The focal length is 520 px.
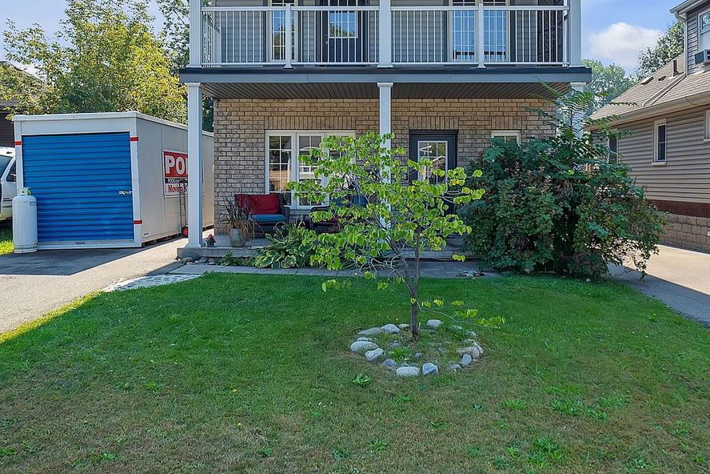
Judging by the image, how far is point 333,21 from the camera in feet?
35.7

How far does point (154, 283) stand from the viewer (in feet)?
25.2

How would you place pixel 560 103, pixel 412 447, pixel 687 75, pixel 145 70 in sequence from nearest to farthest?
pixel 412 447 < pixel 560 103 < pixel 687 75 < pixel 145 70

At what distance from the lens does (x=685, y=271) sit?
364 inches

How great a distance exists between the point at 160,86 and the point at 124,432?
60.0 ft

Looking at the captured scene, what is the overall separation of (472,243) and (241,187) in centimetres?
535

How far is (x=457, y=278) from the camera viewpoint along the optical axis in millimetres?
7980

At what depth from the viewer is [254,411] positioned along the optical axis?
11.9 ft

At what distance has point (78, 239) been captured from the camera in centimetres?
1121

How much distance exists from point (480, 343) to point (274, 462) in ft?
8.04

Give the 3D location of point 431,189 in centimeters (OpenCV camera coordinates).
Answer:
(65, -42, 439)

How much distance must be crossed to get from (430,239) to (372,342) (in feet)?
3.63

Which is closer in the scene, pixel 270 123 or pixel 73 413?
pixel 73 413

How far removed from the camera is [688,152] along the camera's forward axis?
12.5 meters

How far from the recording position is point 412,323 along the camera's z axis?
484cm

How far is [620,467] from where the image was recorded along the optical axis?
2934 millimetres

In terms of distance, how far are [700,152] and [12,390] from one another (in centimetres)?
1380

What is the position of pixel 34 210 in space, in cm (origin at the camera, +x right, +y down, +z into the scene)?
(-644, -58, 1075)

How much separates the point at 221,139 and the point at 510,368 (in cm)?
896

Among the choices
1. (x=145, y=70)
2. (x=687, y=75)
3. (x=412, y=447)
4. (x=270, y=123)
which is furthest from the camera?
(x=145, y=70)

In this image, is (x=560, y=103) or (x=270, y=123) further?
(x=270, y=123)

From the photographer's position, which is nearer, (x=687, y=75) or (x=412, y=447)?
(x=412, y=447)

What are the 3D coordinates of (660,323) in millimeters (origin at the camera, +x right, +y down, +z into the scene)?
(3393, 942, 5731)
